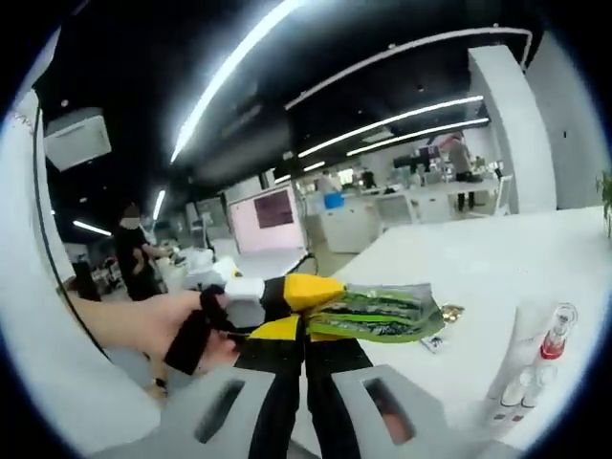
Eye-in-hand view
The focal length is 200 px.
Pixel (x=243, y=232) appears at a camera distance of 32.5 in.
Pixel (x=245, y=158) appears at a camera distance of 23.5 in.
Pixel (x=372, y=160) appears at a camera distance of 197.7 in.
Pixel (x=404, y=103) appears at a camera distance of 134.4 in.
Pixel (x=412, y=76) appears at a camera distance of 97.5 in.
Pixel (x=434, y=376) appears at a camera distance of 8.4 in.
